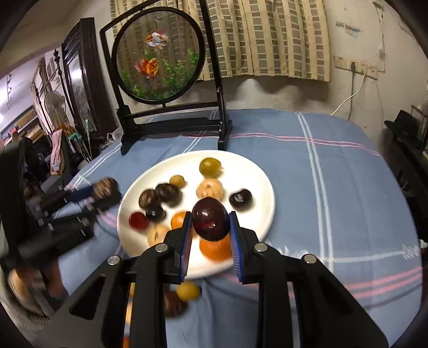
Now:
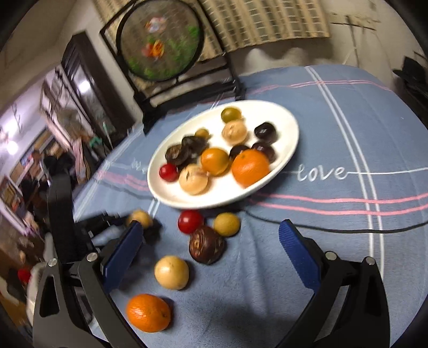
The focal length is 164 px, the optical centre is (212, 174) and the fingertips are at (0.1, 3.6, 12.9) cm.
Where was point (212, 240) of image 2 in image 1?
[174, 305]
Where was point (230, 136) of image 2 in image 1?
[204, 196]
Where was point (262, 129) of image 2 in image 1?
[237, 197]
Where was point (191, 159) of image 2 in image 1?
[162, 211]
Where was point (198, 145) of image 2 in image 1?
[171, 197]
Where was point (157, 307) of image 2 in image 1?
out of view
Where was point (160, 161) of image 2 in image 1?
[131, 204]
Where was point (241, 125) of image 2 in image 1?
[217, 187]
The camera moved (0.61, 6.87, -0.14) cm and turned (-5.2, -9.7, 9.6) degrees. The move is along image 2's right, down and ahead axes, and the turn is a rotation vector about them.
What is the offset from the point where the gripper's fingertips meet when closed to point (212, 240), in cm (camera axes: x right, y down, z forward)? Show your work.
Match in image 1: (174, 305)
Lens distortion: too large to triangulate
Depth ≈ 15.1 cm
Right of the camera ≈ 0.1 cm
Down from the camera ≈ 6.4 cm
From the fingertips = (right, down, depth) - fingertips = (0.1, 6.4, 15.1) - (0.1, 3.6, 12.9) = (0.0, 2.8, 2.2) cm
Between the fingers? no
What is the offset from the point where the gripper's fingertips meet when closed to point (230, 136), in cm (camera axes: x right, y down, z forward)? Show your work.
Match in image 1: (204, 196)
Lens distortion: small
With the camera's turn undone = (204, 196) rotated by (5.2, 9.7, -9.6) degrees = (234, 180)
Disparity in y = 180 - 136 = 44 px
Pixels from centre = 180 - 174 = 6 px
Depth = (focal length × move down - pixels from centre × move ahead) / disparity = (164 × 6.87 - 6 × (-0.14)) / 44 = (1126.68 - (-0.84)) / 44 = 1127.52 / 44 = 25.6 cm
Right of the camera ≈ 2.9 cm
Down from the camera ≈ -6.1 cm
From the fingertips = (right, down, depth) - fingertips = (2.9, -6.1, 25.6) - (0.1, 3.6, 12.9) = (2.8, -9.7, 12.7) cm
Between the fingers? no
